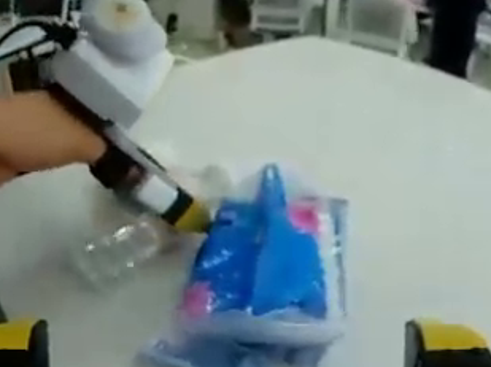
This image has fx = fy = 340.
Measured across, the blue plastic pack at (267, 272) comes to 0.108 m.
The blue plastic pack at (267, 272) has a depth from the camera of 0.203 m.
